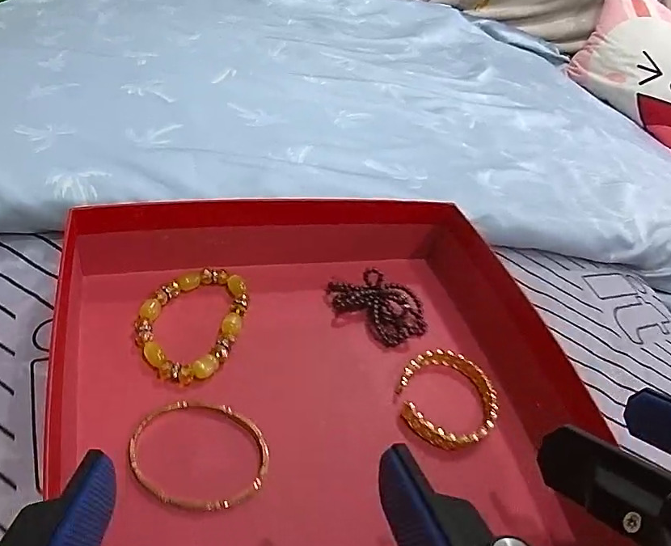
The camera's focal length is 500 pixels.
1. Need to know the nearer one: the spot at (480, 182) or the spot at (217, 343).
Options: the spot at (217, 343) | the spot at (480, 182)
the spot at (217, 343)
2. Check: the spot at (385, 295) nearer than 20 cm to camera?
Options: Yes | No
No
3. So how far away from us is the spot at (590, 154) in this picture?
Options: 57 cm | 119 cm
57 cm
